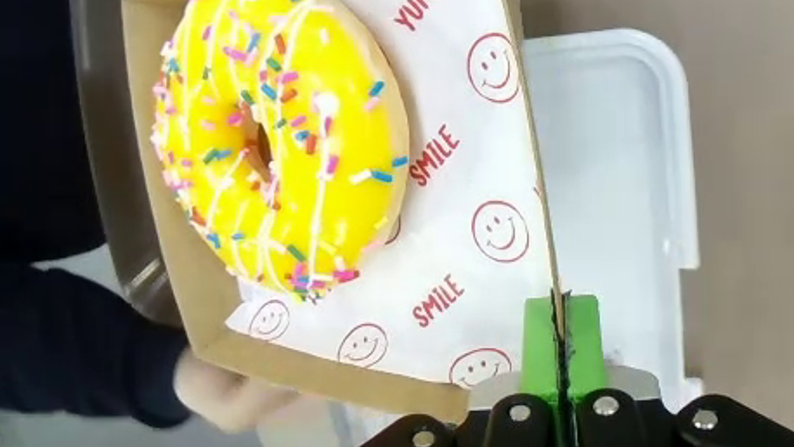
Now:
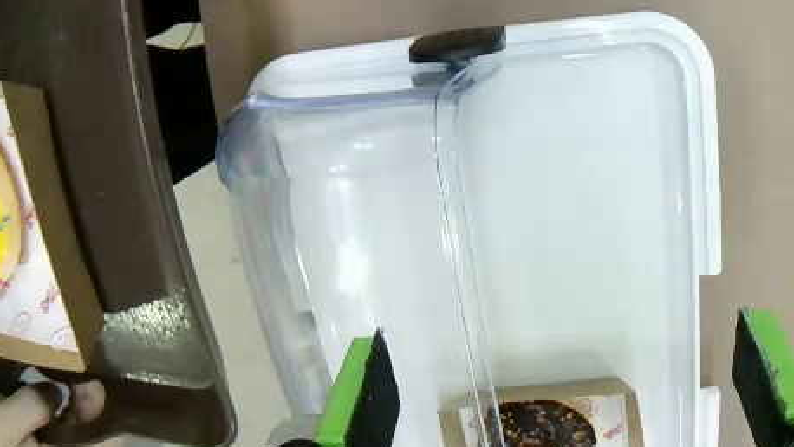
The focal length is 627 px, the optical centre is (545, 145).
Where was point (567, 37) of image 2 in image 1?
[557, 50]
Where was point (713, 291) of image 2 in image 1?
[697, 287]
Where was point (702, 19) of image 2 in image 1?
[684, 36]
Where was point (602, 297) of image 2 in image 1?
[595, 282]
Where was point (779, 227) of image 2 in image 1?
[762, 231]
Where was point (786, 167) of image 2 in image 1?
[767, 173]
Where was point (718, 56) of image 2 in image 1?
[699, 69]
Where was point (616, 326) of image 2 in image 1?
[608, 311]
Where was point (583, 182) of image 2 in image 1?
[578, 177]
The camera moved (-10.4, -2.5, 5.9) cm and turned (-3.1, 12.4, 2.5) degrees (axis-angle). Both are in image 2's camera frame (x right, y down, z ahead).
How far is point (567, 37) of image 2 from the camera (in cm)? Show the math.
Same point in image 1: (557, 50)
Lens distortion: small
With the camera's turn undone = (557, 50) rotated by (3.1, -12.4, -2.5) degrees = (414, 15)
Shift in x = 414 − 567 = -153 px
Pixels from centre = 414 − 545 = -131 px
Depth = (focal length × move right − pixels from centre × move ahead) / shift = (627 × (-10.4) − (-131) × 5.9) / (-153) = (-6520.8 − (-772.9)) / (-153) = -5747.9 / (-153) = 37.6 cm
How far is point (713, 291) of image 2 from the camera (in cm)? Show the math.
Same point in image 1: (697, 287)
Lens distortion: small
With the camera's turn undone = (697, 287) rotated by (3.1, -12.4, -2.5) degrees = (563, 245)
Shift in x = 563 − 713 = -150 px
Pixels from centre = 563 − 545 = 18 px
Depth = (focal length × move right − pixels from centre × move ahead) / shift = (627 × (-10.4) − 18 × 5.9) / (-150) = (-6520.8 − 106.2) / (-150) = -6627 / (-150) = 44.2 cm
